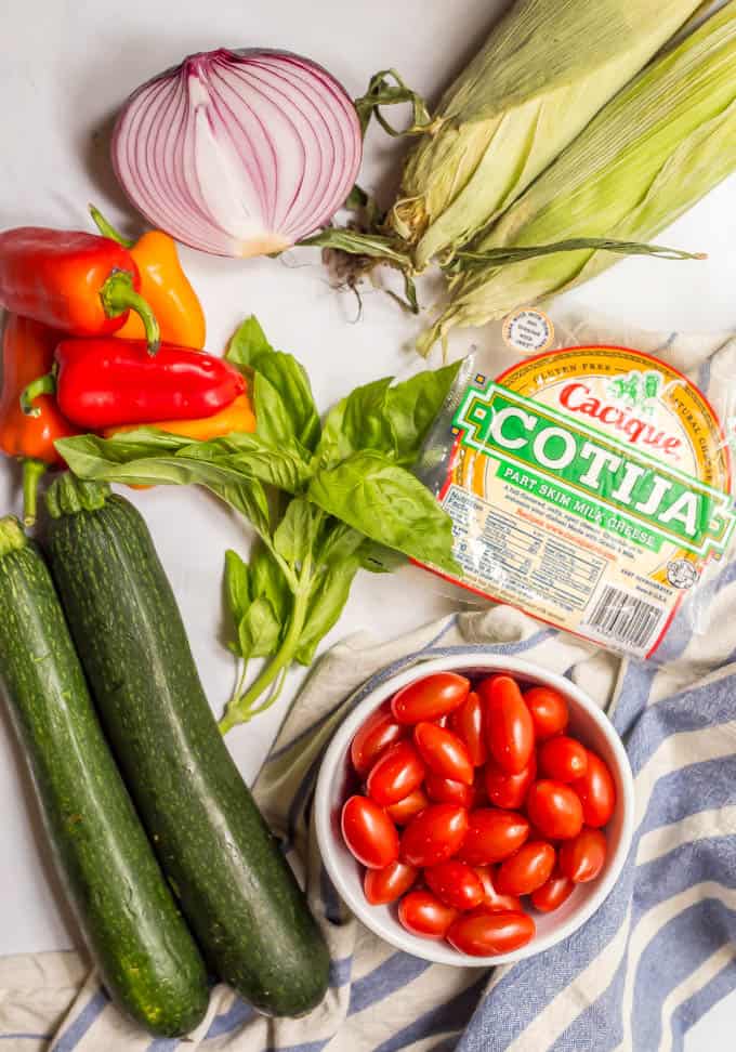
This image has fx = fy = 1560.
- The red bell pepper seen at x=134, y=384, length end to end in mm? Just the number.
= 75
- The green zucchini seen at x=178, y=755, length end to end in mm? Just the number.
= 206
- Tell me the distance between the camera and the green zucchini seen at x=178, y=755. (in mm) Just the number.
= 550
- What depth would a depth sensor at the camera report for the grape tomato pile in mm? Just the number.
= 559
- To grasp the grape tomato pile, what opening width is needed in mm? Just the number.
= 98
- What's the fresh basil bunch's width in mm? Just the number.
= 145
